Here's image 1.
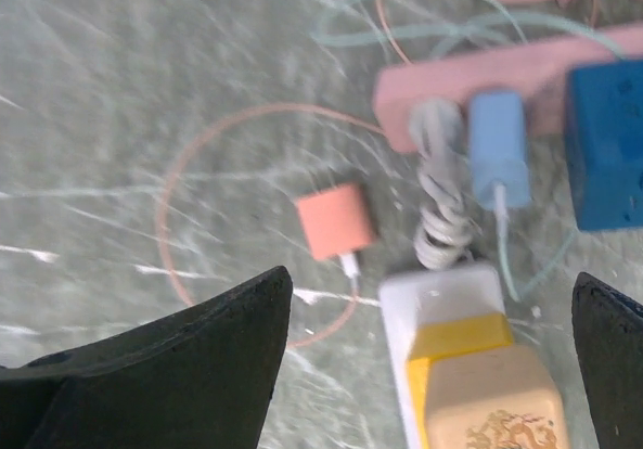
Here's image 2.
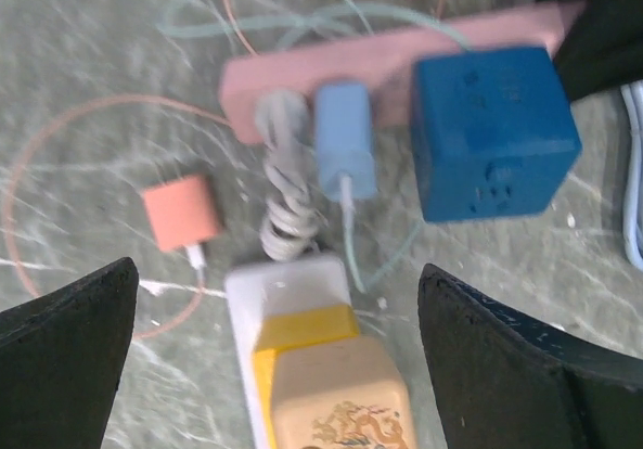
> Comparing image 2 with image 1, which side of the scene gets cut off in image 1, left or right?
right
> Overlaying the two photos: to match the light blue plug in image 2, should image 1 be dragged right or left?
left
